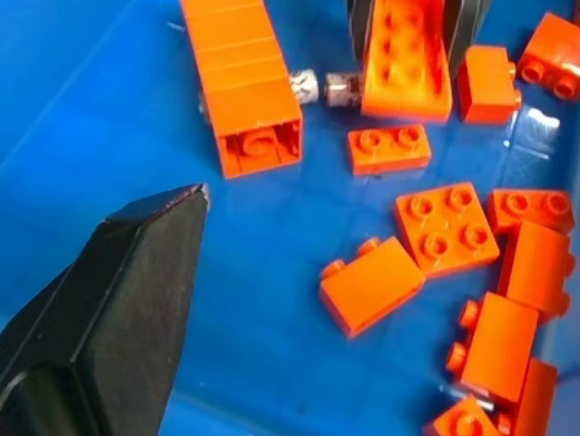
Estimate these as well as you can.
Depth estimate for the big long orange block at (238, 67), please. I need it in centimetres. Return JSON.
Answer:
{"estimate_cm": 19.0}
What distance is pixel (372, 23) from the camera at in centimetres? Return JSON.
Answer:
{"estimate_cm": 19.2}
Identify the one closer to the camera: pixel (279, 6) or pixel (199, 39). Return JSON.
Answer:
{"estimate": "pixel (199, 39)"}
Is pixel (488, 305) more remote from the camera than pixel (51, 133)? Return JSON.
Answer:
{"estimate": false}
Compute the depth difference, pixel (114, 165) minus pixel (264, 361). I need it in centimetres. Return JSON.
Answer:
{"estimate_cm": 2.9}
